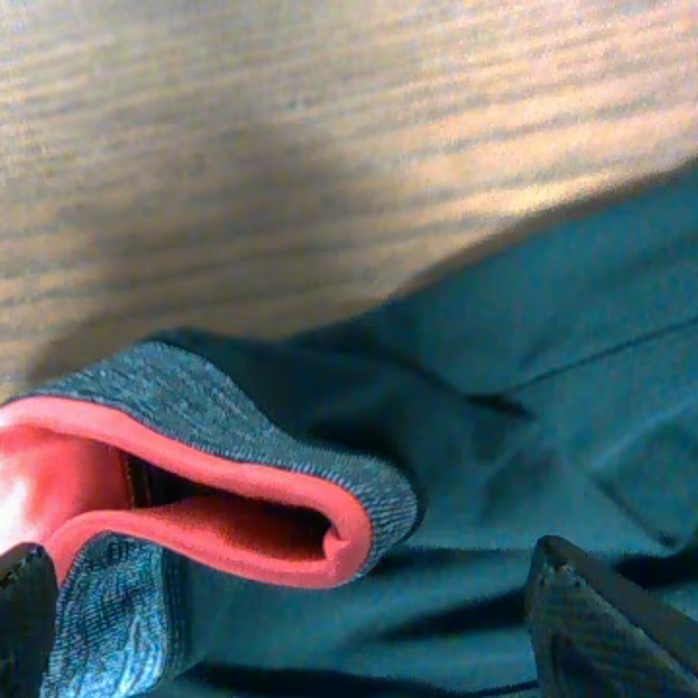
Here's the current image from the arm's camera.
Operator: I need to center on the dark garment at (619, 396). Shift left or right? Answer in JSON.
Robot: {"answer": "right"}
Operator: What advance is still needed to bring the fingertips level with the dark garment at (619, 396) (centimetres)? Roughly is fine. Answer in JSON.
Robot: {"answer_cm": 9}
